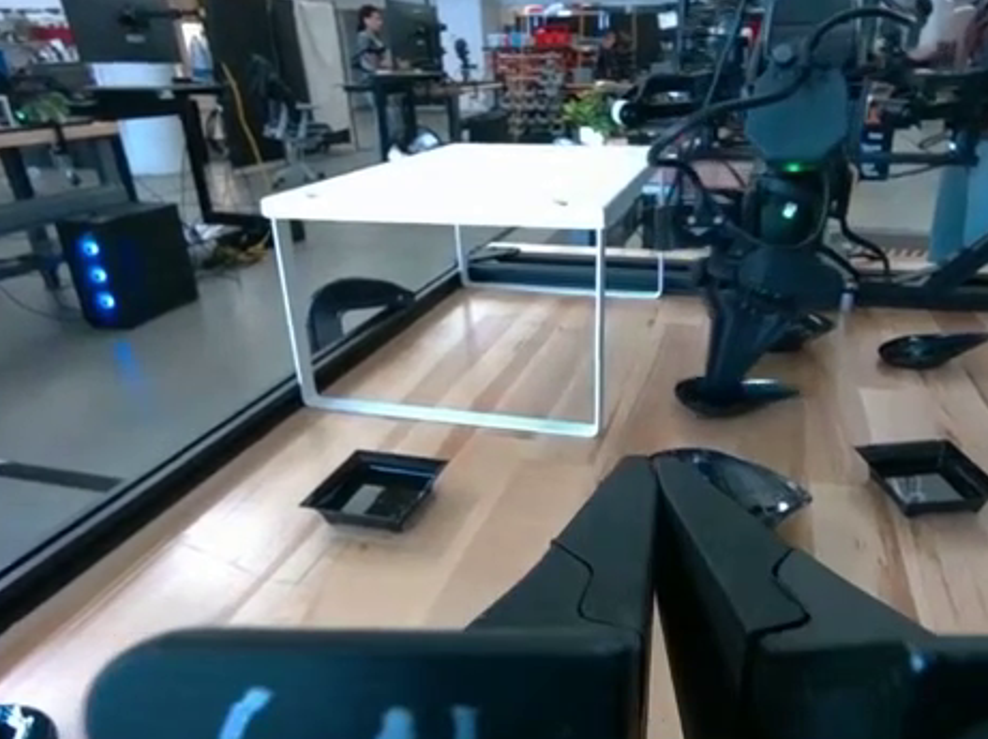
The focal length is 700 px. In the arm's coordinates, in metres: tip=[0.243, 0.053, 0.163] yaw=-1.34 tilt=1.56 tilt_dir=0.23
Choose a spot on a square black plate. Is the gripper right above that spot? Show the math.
Square black plate: pixel (933, 483)
Where the gripper would land: below the picture
Offset right in the picture: about 0.186 m
Offset up in the picture: about 0.270 m
Picture right, in the arm's axes = (cos(yaw), sin(yaw)) = (cos(-1.34), sin(-1.34)) = (0.229, -0.973)
Picture up, in the arm's axes = (-sin(yaw), cos(yaw)) = (0.973, 0.229)
Move = offset right * picture right + offset up * picture up = 0.186 * (0.229, -0.973) + 0.270 * (0.973, 0.229) = (0.305, -0.119) m
Goal = tip + move = (0.243, 0.053) + (0.305, -0.119) = (0.548, -0.066) m
Distance to move = sqrt(0.305^2 + (-0.119)^2) = 0.327 m
Lined up (within 0.02 m)? 0.327 >= 0.02, so no
